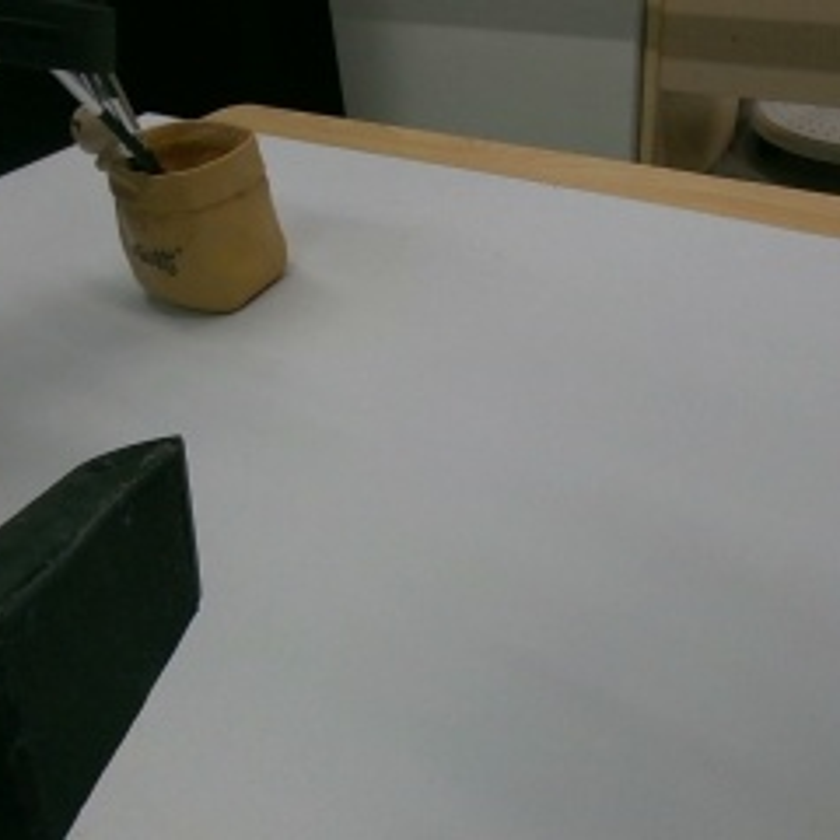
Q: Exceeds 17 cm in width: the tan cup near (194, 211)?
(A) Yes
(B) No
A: B
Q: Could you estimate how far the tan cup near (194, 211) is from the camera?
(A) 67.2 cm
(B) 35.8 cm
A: B
